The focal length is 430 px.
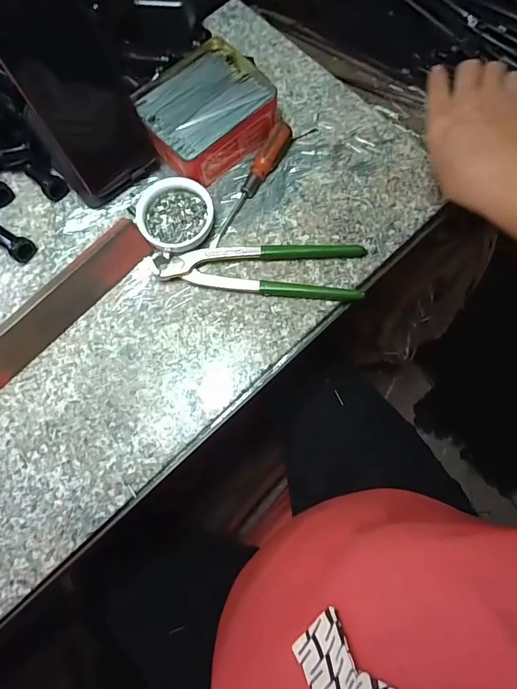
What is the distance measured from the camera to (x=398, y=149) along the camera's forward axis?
0.454 metres

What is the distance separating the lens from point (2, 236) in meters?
0.428

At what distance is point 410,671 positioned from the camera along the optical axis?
21.5 cm

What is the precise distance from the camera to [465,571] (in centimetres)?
23.9

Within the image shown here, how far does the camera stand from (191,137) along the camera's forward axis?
0.425 meters

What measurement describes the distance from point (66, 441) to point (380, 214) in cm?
37.0

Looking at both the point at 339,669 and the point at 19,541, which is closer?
the point at 339,669

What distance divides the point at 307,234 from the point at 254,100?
0.472 feet

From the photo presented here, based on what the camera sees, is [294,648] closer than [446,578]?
No

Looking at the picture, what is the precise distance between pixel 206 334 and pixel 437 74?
323 mm

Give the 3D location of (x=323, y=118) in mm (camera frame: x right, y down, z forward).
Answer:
(71, -245, 467)

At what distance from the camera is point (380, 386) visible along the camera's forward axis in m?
1.158

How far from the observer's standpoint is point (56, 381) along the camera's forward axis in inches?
15.81

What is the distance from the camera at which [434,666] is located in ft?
0.692

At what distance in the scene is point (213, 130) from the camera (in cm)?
42.8

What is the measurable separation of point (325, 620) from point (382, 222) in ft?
1.139

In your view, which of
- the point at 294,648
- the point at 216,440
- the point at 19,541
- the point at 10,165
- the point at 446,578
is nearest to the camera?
the point at 446,578

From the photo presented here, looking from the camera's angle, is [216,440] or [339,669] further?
[216,440]

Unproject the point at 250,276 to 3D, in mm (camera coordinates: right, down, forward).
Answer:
(-8, -66, 422)

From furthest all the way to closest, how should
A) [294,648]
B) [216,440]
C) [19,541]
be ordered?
[216,440], [19,541], [294,648]

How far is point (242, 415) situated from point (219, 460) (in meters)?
0.117

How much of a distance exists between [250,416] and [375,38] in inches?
30.33

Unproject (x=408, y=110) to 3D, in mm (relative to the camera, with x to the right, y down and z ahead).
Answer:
(171, -267, 491)
